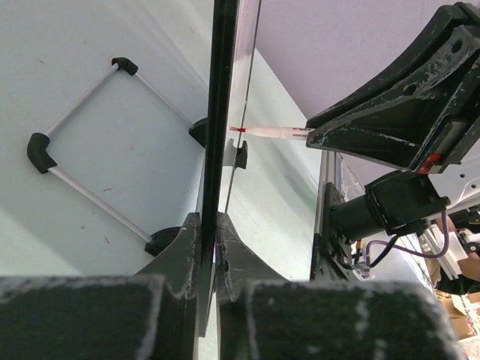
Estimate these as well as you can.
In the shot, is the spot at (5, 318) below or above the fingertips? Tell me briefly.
In the shot, the spot at (5, 318) is below the fingertips.
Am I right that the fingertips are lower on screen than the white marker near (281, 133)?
Yes.
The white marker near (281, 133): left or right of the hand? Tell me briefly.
Should be right.
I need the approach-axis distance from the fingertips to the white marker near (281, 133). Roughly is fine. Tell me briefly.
Looks like 12 cm.
